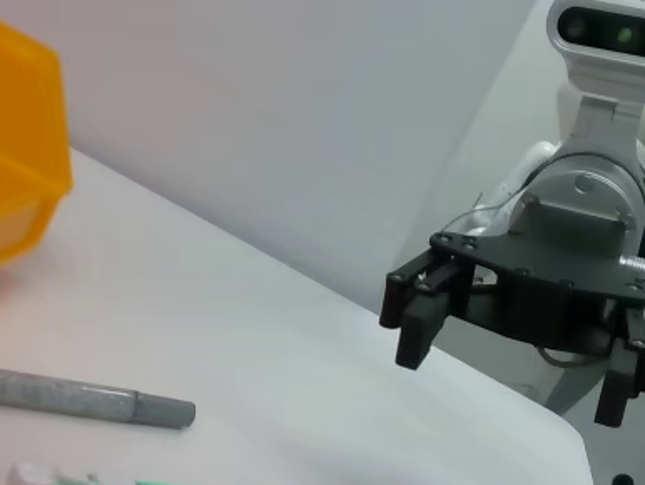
(1) Find the depth of the spot at x=517, y=367. (Unit: centimeters)
Solution: 262.8 centimeters
(2) How far away from the viewer does the spot at x=289, y=425 sit, in centimeters?
Solution: 56.0 centimeters
(3) What's the 3D distance the spot at x=517, y=367 to the spot at x=373, y=81, in centimeters?
Solution: 192.0 centimeters
(4) How far away does the spot at x=59, y=343 sit from the point where this was shot, in centimeters?
Solution: 52.2 centimeters
(5) Is the spot at x=259, y=186 nearer than 40 centimeters to the camera or not? (yes/no)
Solution: No
(6) Tell me the distance from the viewpoint to the spot at x=545, y=335. (Unit: centimeters)
Solution: 41.7 centimeters
(7) What is the Euclidean distance between the spot at x=59, y=343 and the spot at x=545, y=335, in centimeters?
Solution: 24.8 centimeters
